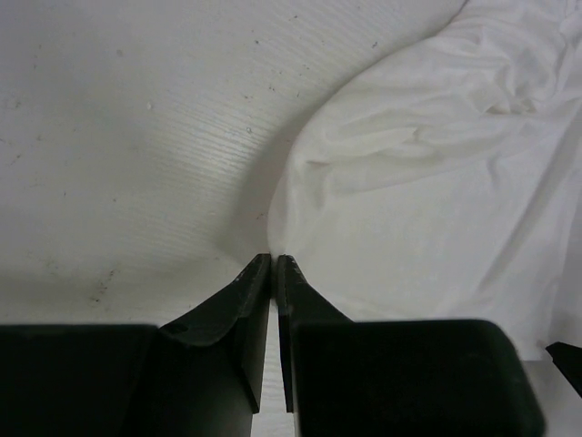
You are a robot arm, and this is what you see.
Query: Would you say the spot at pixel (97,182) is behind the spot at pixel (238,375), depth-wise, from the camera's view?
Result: yes
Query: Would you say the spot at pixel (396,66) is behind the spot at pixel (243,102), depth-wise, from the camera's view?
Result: yes
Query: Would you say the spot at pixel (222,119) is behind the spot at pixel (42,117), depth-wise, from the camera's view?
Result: yes
